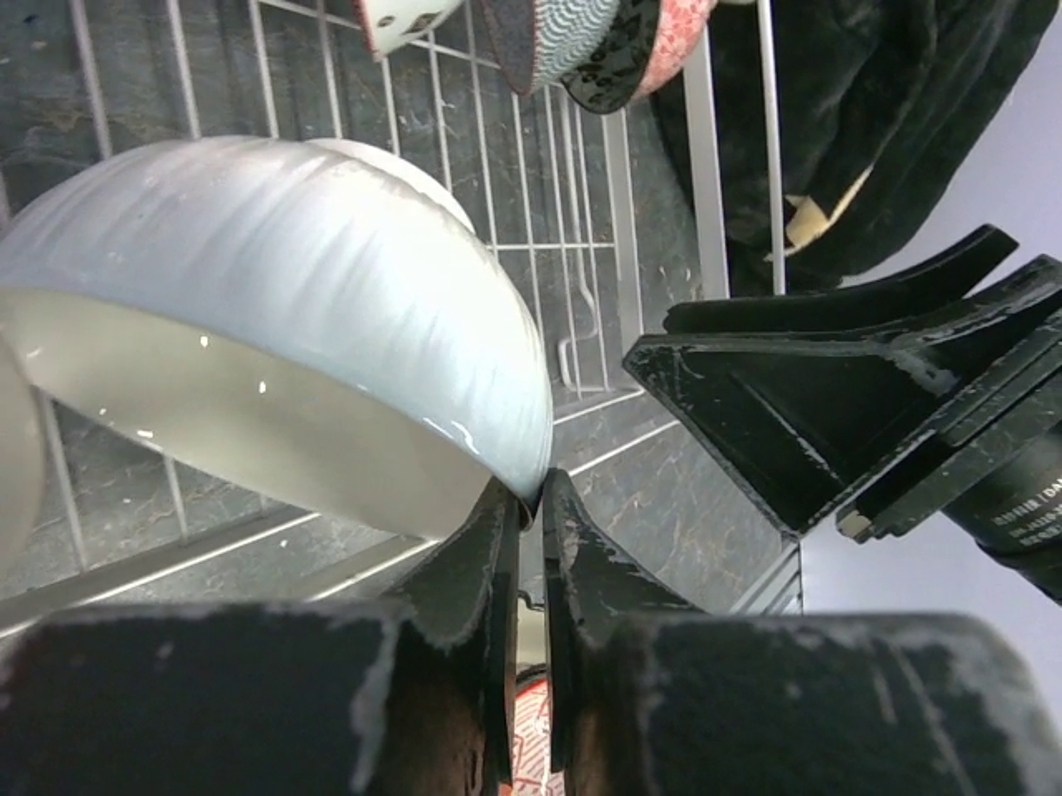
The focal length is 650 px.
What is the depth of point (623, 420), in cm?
47.2
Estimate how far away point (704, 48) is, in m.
0.326
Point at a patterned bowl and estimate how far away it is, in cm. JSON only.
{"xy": [540, 37], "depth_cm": 22.8}
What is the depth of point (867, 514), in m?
0.199
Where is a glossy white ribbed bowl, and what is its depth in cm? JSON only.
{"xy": [256, 305], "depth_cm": 9.1}
